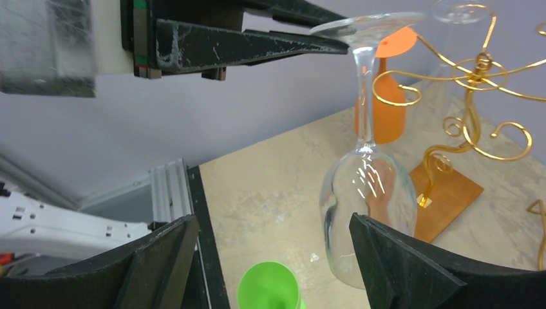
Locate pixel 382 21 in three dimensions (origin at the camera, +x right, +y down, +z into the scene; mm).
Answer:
(59, -76, 155)

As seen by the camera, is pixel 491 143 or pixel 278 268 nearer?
pixel 278 268

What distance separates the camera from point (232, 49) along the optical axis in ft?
0.483

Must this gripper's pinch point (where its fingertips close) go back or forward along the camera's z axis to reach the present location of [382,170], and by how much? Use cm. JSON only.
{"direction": "forward", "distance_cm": 4.6}

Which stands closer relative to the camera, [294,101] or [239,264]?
[239,264]

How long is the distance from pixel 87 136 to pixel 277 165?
1.408 ft

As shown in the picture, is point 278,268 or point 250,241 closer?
point 278,268

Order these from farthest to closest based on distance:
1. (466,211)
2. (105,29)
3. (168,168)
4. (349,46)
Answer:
(168,168) → (466,211) → (349,46) → (105,29)

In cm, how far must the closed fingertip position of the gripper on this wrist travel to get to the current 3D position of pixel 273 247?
45.1

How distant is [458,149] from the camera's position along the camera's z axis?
0.403m

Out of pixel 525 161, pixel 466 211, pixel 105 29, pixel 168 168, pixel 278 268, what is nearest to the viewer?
pixel 105 29

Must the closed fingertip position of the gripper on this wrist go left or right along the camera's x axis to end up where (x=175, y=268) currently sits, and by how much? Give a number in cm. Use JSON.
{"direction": "left", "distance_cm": 3.9}

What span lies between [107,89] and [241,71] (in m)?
0.271

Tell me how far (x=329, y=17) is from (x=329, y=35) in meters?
0.010

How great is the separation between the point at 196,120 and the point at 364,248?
61.5 cm

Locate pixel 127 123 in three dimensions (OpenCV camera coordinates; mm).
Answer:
(-334, -76, 617)

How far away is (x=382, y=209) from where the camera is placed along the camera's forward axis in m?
0.192

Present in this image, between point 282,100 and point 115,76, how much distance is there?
37.5 centimetres

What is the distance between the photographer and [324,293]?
0.503 metres

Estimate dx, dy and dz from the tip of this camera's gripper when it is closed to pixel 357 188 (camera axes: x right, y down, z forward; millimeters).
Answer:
(57, -15, 47)

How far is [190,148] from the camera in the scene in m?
0.733

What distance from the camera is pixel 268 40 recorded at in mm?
156

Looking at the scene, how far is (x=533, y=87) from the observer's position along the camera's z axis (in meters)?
0.553

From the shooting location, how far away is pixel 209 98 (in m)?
0.641

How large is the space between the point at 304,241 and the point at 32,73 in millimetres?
542

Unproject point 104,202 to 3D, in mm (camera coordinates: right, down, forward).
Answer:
(-444, 115, 709)

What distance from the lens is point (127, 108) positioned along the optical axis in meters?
0.591
